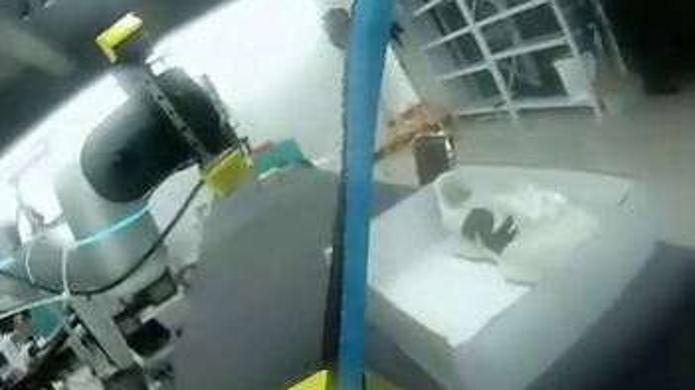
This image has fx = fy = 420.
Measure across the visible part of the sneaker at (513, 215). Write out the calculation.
Physical span ≈ 10.8 cm
Edge pixels: (500, 266), (521, 185)
Apparent span = sqrt((521 - 500)^2 + (266 - 185)^2) = 84 px
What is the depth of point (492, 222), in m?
0.532
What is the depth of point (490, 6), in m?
3.683
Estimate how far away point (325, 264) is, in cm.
90.6
